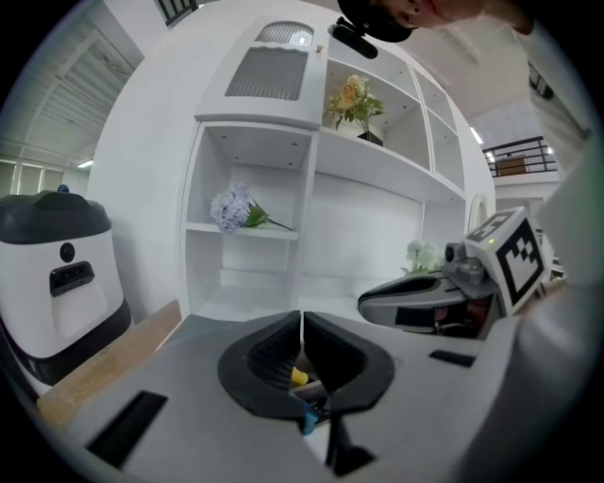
Depth comparison of the spot at pixel [408, 215] and the spot at pixel [227, 132]: the farther is the spot at pixel [408, 215].
As the crow flies, the spot at pixel [280, 221] to the spot at pixel [396, 288] is 0.439m.
From where the picture was taken, the spot at pixel [395, 148] is about 0.483m away.
